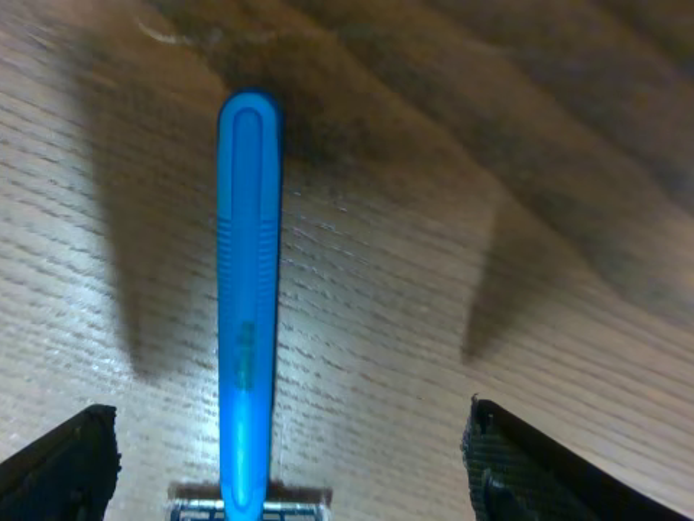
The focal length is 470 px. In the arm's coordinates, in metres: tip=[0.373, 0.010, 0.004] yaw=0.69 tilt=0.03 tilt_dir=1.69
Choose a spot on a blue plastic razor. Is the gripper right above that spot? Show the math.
Blue plastic razor: pixel (250, 115)
Spot straight below the gripper: (276, 428)
Offset right in the image ~ -0.004 m
Offset up in the image ~ 0.060 m
Image right, in the arm's axes = (cos(yaw), sin(yaw)) = (cos(0.69), sin(0.69)) = (0.771, 0.637)
Image up, in the arm's axes = (-sin(yaw), cos(yaw)) = (-0.637, 0.771)
Move = offset right * image right + offset up * image up = -0.004 * (0.771, 0.637) + 0.060 * (-0.637, 0.771) = (-0.041, 0.044) m
New position = tip + move = (0.373, 0.010) + (-0.041, 0.044) = (0.332, 0.054) m
Distance to move = sqrt((-0.041)**2 + 0.044**2) = 0.060 m
Lined up (within 0.02 m)? 0.060 >= 0.02, so no
